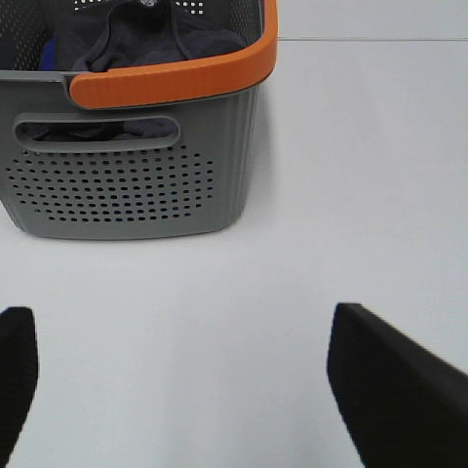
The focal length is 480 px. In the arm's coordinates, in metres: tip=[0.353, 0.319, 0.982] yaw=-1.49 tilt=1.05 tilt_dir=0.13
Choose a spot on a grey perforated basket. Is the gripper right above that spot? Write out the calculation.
Grey perforated basket: at (177, 184)
Where the gripper would land: below the image
Error right in the image ≈ -0.013 m
Error up in the image ≈ 0.218 m
Image right, in the arm's axes = (cos(yaw), sin(yaw)) = (cos(-1.49), sin(-1.49)) = (0.081, -0.997)
Image up, in the arm's axes = (-sin(yaw), cos(yaw)) = (0.997, 0.081)
Move = error right × image right + error up × image up = -0.013 × (0.081, -0.997) + 0.218 × (0.997, 0.081) = (0.216, 0.031) m
Target = tip + move = (0.353, 0.319) + (0.216, 0.031) = (0.569, 0.350) m
Distance to move = √(0.216² + 0.031²) = 0.218 m
Lined up (within 0.02 m)? 0.218 ≥ 0.02, so no
